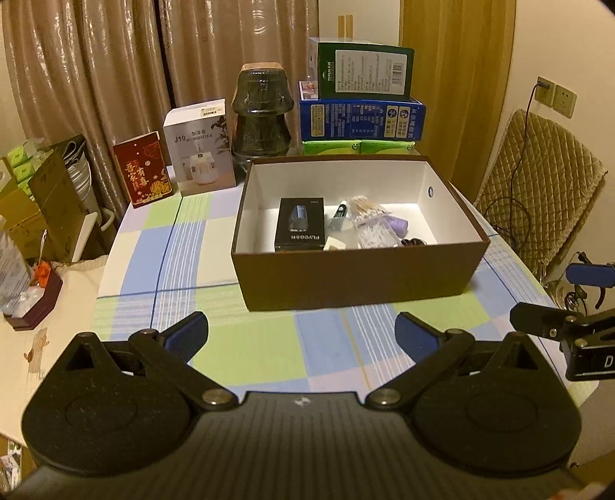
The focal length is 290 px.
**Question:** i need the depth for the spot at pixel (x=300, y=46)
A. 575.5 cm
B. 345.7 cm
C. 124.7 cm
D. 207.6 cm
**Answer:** C.

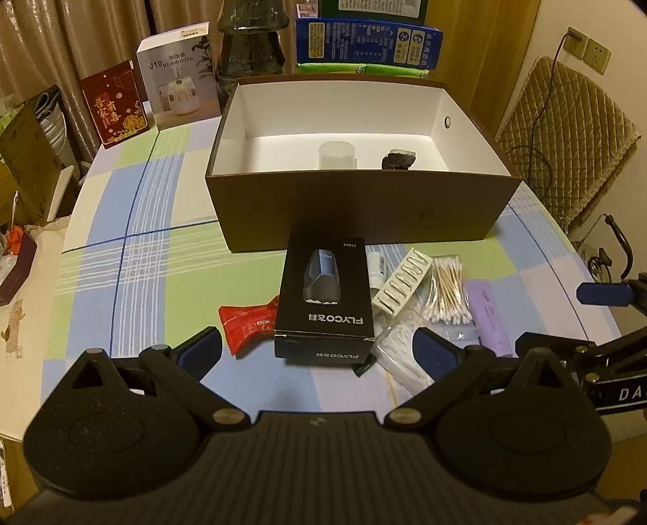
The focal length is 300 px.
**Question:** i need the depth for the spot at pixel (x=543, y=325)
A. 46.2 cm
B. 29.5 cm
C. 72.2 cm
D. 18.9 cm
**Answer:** B.

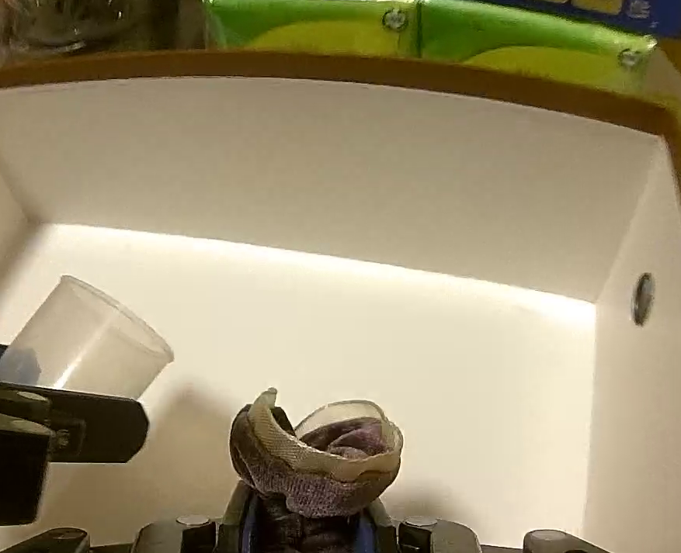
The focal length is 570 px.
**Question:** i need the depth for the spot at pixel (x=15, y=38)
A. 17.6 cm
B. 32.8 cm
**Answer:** B.

